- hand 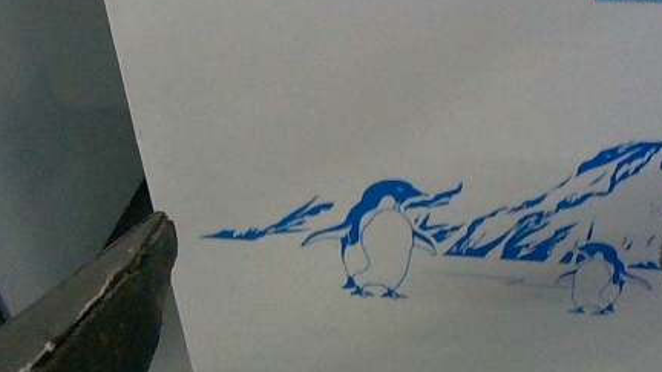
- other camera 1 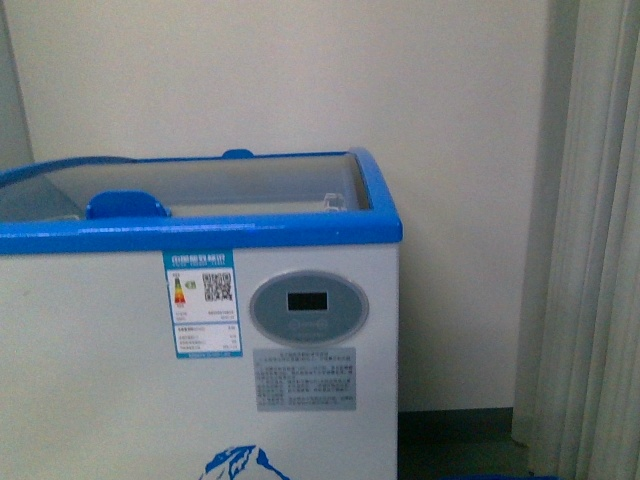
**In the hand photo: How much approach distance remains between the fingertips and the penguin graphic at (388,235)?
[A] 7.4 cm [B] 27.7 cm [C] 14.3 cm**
[B]

